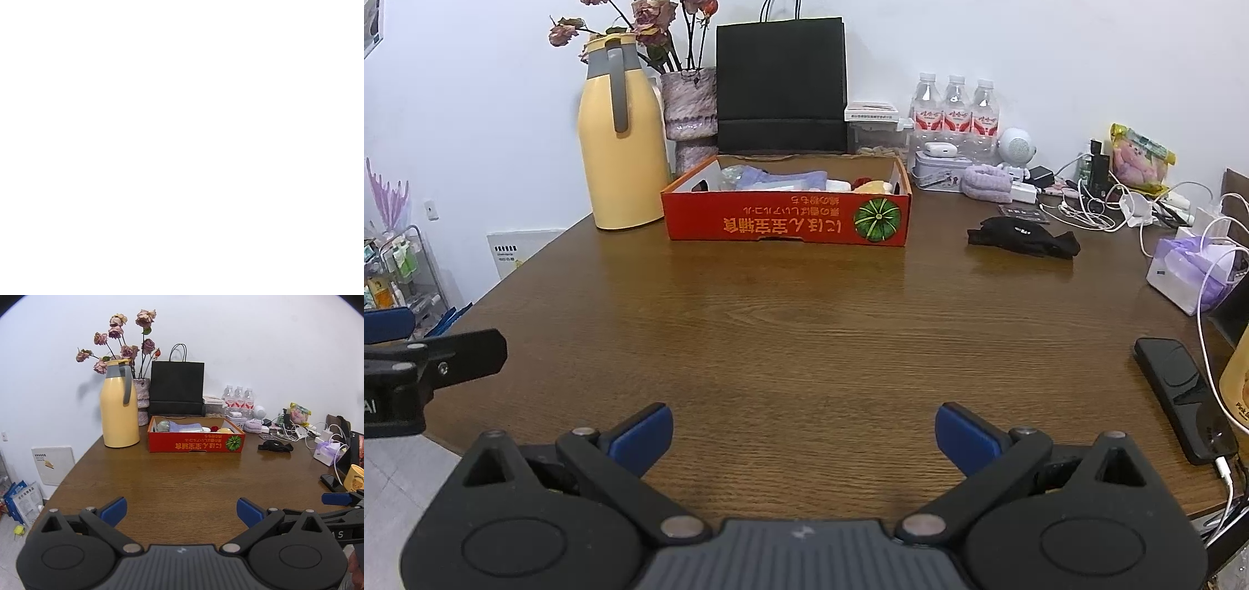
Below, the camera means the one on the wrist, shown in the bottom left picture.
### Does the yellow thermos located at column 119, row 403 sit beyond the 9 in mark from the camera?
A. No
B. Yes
B

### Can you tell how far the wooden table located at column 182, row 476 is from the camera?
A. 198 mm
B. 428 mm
B

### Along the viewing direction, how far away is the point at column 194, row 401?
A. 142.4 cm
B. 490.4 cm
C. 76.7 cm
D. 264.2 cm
C

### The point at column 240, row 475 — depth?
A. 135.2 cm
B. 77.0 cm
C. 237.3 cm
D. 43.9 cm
D

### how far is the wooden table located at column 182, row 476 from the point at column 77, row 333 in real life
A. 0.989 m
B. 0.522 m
A

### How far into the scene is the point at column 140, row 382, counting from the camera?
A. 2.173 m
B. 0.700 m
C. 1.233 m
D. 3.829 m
B

